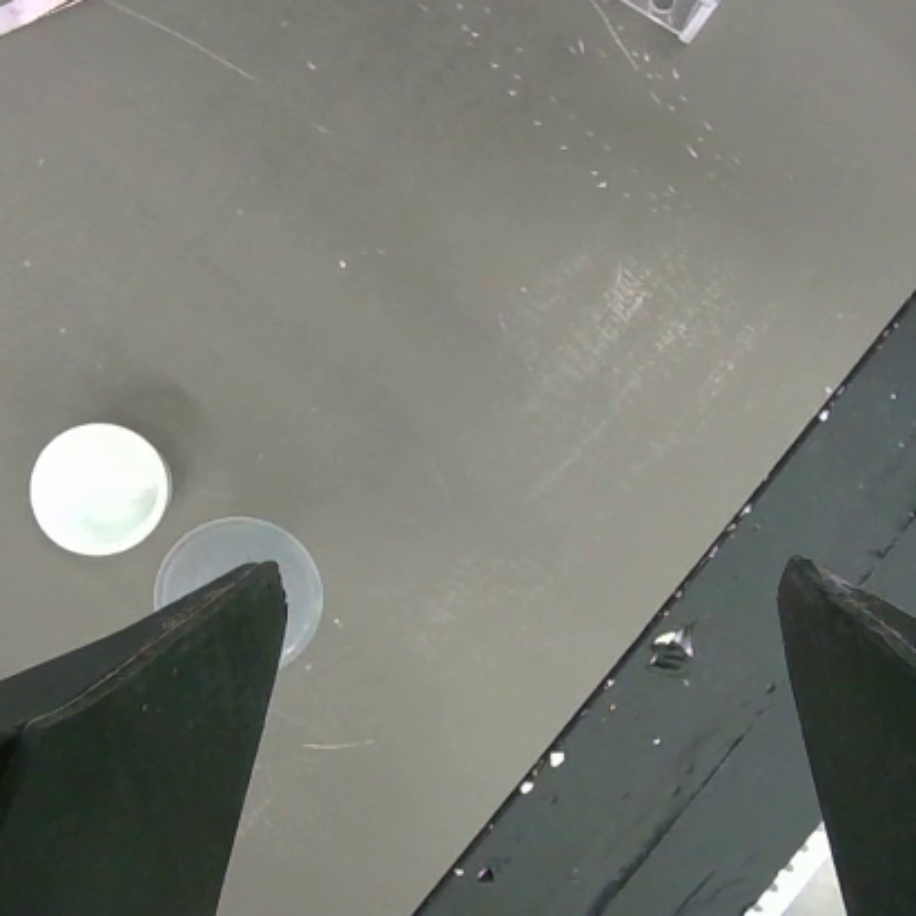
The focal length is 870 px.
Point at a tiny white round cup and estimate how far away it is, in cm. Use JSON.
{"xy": [101, 486], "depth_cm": 30.4}
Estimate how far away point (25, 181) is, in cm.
32.7
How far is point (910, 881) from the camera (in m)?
0.097
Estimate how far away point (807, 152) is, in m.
0.374
